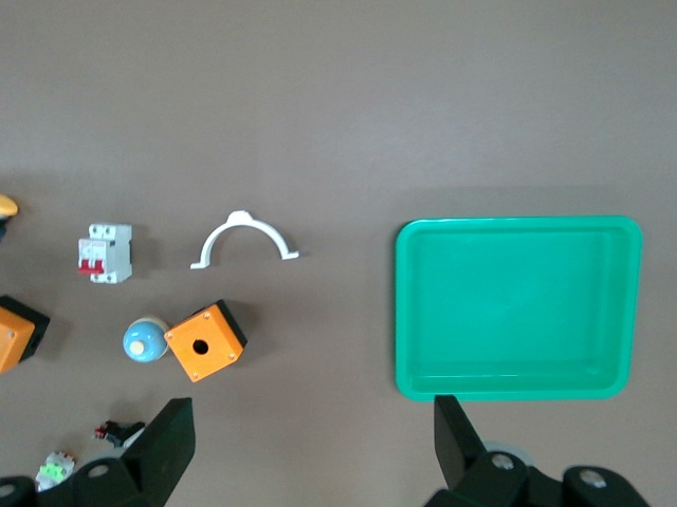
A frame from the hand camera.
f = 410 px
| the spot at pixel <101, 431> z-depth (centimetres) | 60.6 |
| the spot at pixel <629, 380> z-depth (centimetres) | 60.5 |
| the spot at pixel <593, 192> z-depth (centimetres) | 56.2 |
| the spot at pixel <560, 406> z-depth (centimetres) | 61.4 |
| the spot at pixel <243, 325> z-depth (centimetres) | 60.2 |
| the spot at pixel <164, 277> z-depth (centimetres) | 59.3 |
